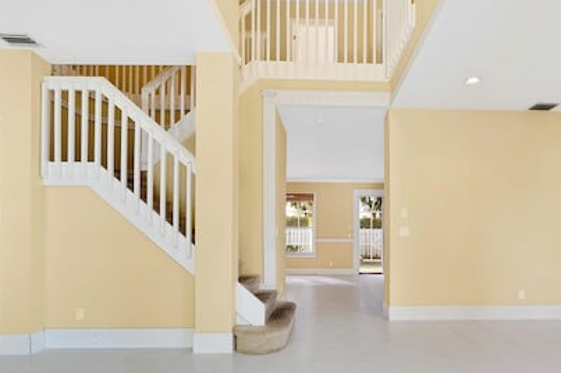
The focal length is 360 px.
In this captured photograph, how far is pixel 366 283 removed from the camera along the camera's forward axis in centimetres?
783

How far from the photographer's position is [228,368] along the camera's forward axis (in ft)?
9.22

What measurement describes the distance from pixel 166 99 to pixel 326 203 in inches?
231

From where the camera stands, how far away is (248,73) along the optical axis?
4849mm

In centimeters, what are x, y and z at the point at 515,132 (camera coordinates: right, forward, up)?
(301, 426, 68)

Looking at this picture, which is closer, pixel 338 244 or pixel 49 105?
pixel 49 105

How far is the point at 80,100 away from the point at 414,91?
389 cm

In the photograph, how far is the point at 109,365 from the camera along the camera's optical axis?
9.87 feet

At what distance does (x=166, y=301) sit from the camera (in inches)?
136

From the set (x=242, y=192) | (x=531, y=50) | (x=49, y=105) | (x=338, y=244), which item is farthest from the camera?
(x=338, y=244)

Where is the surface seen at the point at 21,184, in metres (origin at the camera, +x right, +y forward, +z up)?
(-2.24, 3.63, -0.02)

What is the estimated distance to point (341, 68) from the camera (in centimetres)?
461

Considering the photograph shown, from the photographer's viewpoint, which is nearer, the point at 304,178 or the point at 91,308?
the point at 91,308

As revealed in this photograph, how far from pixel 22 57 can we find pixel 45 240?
5.32ft

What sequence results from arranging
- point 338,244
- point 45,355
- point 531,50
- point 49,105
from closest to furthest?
point 531,50, point 45,355, point 49,105, point 338,244

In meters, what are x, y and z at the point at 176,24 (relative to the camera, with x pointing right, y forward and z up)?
(-0.75, 3.08, 1.21)

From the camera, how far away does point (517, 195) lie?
416 cm

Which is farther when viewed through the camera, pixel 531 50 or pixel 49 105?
pixel 49 105

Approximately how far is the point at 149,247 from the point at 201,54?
1.80 m

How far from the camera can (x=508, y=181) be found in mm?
4204

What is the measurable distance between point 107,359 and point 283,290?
2.65 metres

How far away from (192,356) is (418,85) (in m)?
3.42

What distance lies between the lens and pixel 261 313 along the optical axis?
338cm
